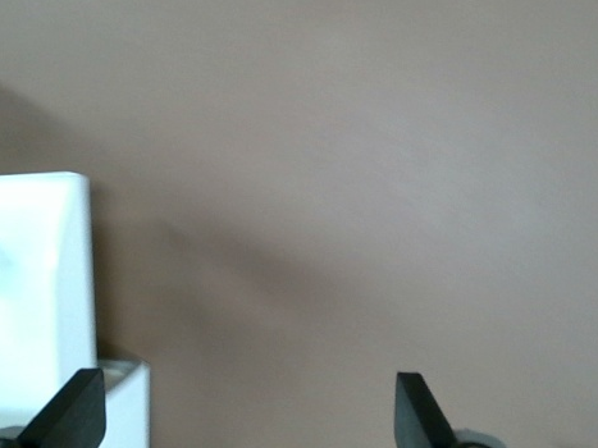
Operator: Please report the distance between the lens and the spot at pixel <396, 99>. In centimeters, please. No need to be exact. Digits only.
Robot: 45
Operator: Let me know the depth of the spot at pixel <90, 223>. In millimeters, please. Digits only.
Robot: 490
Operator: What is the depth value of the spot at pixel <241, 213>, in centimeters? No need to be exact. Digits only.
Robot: 47
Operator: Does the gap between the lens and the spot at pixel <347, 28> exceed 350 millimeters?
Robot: yes
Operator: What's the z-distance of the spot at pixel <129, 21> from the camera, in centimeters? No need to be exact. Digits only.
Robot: 47
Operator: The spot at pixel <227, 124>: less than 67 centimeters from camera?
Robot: yes
